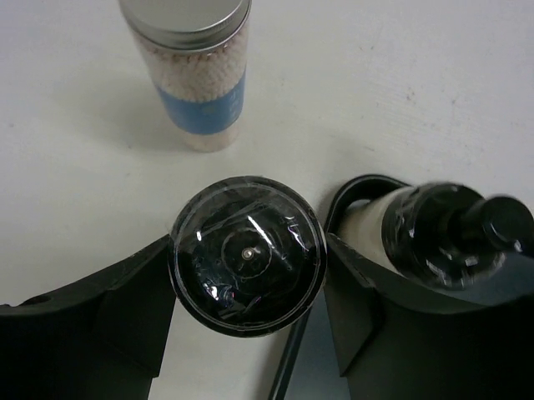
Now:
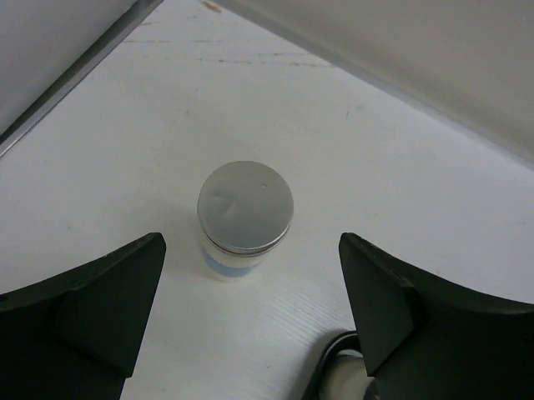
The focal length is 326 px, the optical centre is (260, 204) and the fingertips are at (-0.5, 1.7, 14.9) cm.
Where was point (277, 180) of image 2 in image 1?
out of view
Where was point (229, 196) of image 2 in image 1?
out of view
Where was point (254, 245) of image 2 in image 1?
[206, 26]
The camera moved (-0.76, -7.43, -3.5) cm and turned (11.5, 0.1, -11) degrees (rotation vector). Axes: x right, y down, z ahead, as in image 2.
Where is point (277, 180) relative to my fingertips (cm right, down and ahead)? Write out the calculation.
In image 1: out of view, so can't triangulate
Depth ~ 20.1 cm
Right of the camera = (x - centre x) * depth / focal length = (277 - 260) * 20.1 / 326 = 1.0 cm
Down from the camera = (y - centre y) * depth / focal length = (180 - 204) * 20.1 / 326 = -1.5 cm
Offset = (right, down, depth) - fingertips = (1.0, -1.5, 20.1) - (-0.5, 1.7, 14.9) = (1.5, -3.2, 5.2) cm
Would closing now pinch that exact spot? no
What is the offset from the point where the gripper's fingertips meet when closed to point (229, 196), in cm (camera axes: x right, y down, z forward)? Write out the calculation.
In image 1: out of view, so can't triangulate
Depth ~ 19.3 cm
Right of the camera = (x - centre x) * depth / focal length = (229 - 260) * 19.3 / 326 = -1.8 cm
Down from the camera = (y - centre y) * depth / focal length = (196 - 204) * 19.3 / 326 = -0.5 cm
Offset = (right, down, depth) - fingertips = (-1.8, -0.5, 19.3) - (-0.5, 1.7, 14.9) = (-1.3, -2.2, 4.4) cm
Would closing now pinch that exact spot? no
